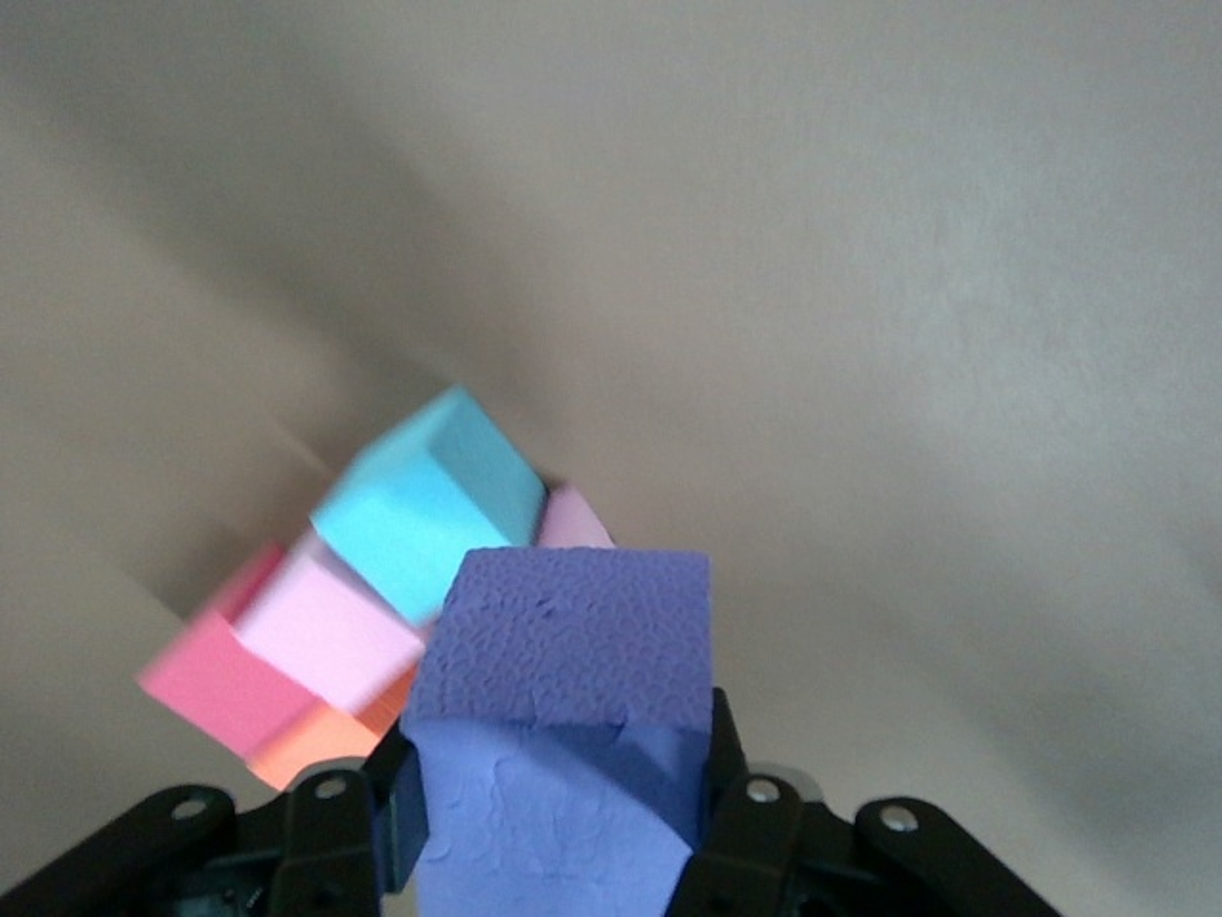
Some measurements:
Suppose a cable pulls the pink block located at (x=319, y=625) and the purple block located at (x=558, y=721) toward the lens at the same speed. Does the purple block located at (x=558, y=721) arrive first? -> Yes.
Pick the item nearer the photo's left edge: the pink block located at (x=319, y=625) or the purple block located at (x=558, y=721)? -> The pink block.
Would cropping away the left half of the photo leave the pink block located at (x=319, y=625) in it? -> No.
If a sensor reports each object's distance from the lens in meters, which reading would be higher, the pink block located at (x=319, y=625) or the purple block located at (x=558, y=721)? -> The pink block.
